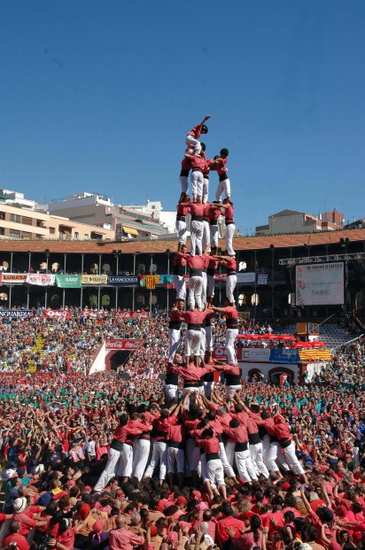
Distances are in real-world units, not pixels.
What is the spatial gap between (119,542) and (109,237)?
217 ft

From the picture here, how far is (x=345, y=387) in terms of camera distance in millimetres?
29688

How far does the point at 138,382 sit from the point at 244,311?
2061 centimetres

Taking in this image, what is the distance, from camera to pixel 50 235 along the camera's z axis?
6972cm

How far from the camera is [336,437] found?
17370mm

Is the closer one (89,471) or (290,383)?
(89,471)

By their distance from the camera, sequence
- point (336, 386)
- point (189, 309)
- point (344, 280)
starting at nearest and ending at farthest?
point (189, 309), point (336, 386), point (344, 280)

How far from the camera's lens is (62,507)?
862 cm

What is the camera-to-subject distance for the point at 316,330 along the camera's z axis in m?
41.7

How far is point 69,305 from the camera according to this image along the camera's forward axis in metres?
54.1

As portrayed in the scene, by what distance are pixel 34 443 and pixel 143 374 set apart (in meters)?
20.4

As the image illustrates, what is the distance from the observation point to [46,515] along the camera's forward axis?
8648 millimetres

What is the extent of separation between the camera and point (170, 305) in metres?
53.3

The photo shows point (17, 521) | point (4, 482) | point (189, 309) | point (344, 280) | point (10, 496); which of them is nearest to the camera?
point (17, 521)

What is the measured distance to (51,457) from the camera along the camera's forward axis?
46.8 ft

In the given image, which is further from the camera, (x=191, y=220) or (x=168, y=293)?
(x=168, y=293)

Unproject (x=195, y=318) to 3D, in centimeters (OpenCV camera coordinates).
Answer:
(32, 107, 1481)

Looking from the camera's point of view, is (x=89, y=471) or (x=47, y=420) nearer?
(x=89, y=471)

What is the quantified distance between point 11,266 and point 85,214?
84.7 feet

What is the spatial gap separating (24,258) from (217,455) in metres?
46.1

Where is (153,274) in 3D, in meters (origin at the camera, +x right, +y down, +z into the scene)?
(-2.52, -0.08, 52.37)

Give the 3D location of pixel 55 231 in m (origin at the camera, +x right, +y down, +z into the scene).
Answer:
(-14.93, -5.10, 70.29)

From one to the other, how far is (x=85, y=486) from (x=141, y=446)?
2.05 metres
